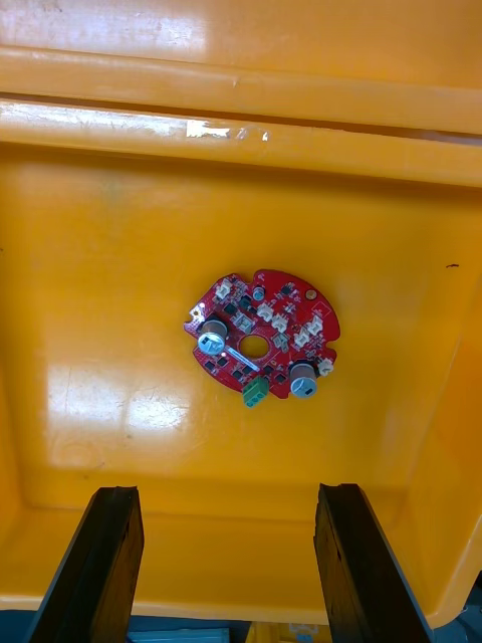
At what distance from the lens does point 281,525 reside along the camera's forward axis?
1.036ft

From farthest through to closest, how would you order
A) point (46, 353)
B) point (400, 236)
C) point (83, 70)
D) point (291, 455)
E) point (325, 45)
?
point (291, 455) → point (46, 353) → point (400, 236) → point (325, 45) → point (83, 70)

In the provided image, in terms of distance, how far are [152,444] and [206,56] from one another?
9.75 inches

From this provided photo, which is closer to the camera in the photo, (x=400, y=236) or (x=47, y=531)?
(x=400, y=236)

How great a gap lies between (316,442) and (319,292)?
123mm

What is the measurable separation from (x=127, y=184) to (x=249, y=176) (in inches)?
2.67

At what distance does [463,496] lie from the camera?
0.805 feet

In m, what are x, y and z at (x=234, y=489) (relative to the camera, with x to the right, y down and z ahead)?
(0.002, 0.138, 0.306)

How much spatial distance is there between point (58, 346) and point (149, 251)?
9.0 centimetres

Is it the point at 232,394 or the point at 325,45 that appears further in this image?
the point at 232,394

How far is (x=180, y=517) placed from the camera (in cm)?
31.5

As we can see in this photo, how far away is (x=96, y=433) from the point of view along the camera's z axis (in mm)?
285

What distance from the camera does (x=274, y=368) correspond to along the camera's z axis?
25.6cm

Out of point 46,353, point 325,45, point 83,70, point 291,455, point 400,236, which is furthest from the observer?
point 291,455

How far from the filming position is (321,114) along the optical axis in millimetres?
148

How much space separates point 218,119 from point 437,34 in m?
0.13

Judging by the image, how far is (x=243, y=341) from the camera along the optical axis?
0.25 metres

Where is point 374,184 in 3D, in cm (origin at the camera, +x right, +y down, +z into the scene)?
(7.9, -7.1, 21.8)

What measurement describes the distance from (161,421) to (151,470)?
0.156ft

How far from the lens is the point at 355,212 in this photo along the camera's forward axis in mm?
224

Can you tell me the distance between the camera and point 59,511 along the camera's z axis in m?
0.31

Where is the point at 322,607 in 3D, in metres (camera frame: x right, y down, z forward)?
(0.062, 0.201, 0.266)

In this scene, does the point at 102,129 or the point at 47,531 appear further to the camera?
the point at 47,531
